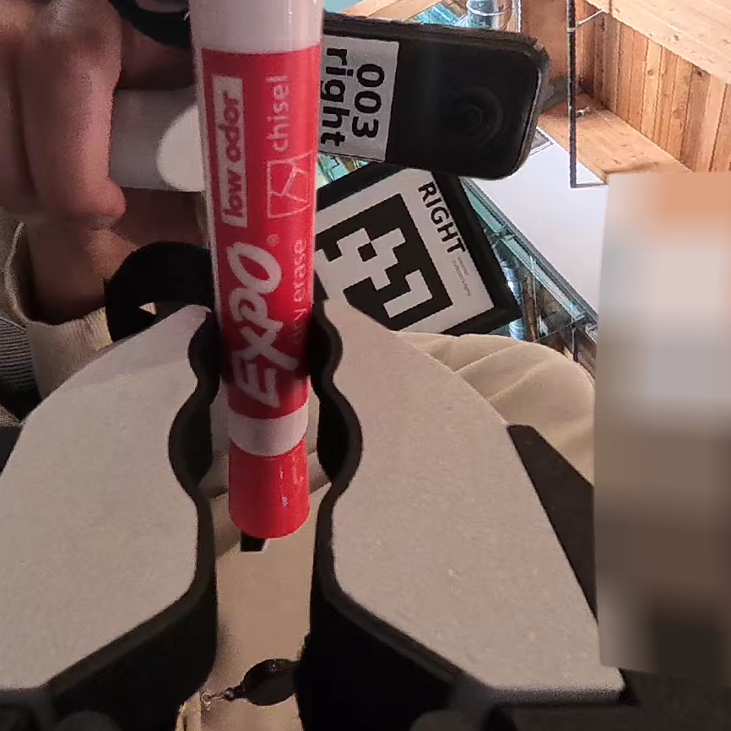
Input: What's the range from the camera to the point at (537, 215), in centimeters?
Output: 470.3 centimeters
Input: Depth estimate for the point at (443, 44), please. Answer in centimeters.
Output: 21.6 centimeters
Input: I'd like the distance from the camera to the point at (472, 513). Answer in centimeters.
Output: 8.4 centimeters
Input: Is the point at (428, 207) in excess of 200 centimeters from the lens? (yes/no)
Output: No
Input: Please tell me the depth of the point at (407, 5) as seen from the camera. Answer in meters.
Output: 4.273 meters
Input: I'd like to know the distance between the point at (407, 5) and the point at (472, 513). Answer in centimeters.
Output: 476.2 centimeters
